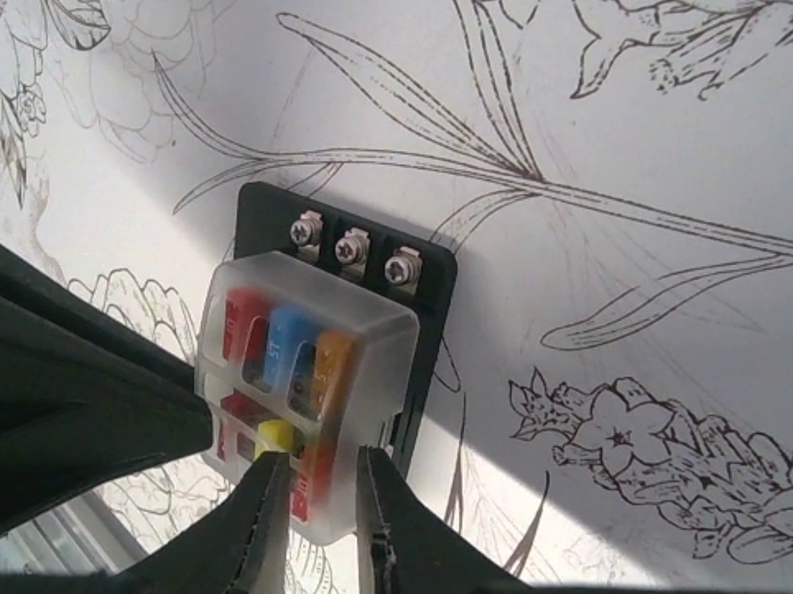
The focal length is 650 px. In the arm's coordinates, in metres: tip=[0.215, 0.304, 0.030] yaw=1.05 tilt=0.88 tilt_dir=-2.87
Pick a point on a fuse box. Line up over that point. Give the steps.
Fuse box: pixel (305, 354)
Going straight down, the gripper lands at: (312, 458)
Offset right in the image ≈ -0.002 m
Offset up in the image ≈ 0.024 m
Image right, in the arm's axes = (cos(yaw), sin(yaw)) = (cos(1.05), sin(1.05)) = (0.498, 0.867)
Image up, in the arm's axes = (-sin(yaw), cos(yaw)) = (-0.867, 0.498)
Move = offset right · image right + offset up · image up = -0.002 · (0.498, 0.867) + 0.024 · (-0.867, 0.498) = (-0.022, 0.010) m
New position = tip + move = (0.215, 0.304) + (-0.022, 0.010) = (0.193, 0.314) m
Distance to move = √((-0.022)² + 0.010²) = 0.024 m
Already lined up (within 0.02 m)? 0.024 ≥ 0.02, so no
